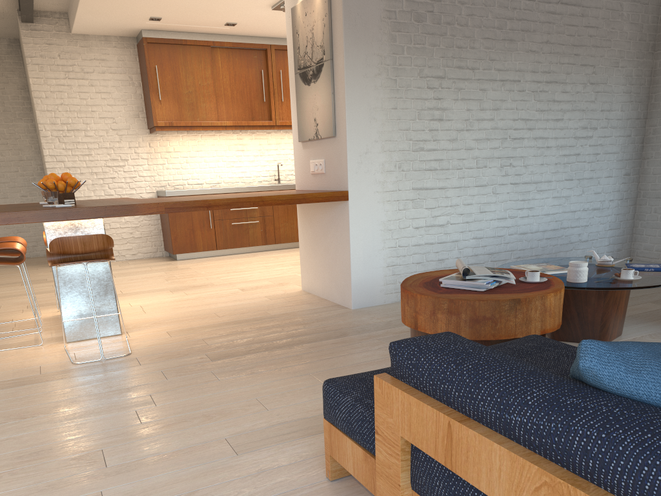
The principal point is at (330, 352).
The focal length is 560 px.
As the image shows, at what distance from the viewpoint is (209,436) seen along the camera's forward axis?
242 cm

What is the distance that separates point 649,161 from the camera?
553 centimetres

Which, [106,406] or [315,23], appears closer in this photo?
[106,406]

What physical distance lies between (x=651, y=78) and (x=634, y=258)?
1.71m

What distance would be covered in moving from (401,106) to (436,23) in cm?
65

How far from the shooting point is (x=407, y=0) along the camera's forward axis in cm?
406

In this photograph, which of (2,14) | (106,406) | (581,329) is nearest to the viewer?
(106,406)

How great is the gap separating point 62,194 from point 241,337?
5.09ft

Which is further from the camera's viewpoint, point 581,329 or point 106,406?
point 581,329

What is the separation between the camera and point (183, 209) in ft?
12.2

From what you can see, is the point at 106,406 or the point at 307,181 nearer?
the point at 106,406

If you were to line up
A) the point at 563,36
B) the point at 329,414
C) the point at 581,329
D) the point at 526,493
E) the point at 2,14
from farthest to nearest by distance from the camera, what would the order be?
the point at 2,14 > the point at 563,36 > the point at 581,329 > the point at 329,414 > the point at 526,493

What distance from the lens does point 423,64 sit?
4253mm

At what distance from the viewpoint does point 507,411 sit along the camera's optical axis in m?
1.11

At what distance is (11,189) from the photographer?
329 inches

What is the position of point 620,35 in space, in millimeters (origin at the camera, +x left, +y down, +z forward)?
(-2598, -2850, 5051)

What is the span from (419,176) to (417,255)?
624mm

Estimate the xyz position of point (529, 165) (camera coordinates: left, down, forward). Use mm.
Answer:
(-1757, -1657, 4964)

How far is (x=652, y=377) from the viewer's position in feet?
3.35

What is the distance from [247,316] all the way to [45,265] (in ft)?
15.7

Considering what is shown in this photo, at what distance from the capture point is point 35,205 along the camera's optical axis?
422cm

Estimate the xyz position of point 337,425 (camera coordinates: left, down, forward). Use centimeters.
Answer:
(-2, 24, 185)

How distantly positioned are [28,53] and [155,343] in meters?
5.20
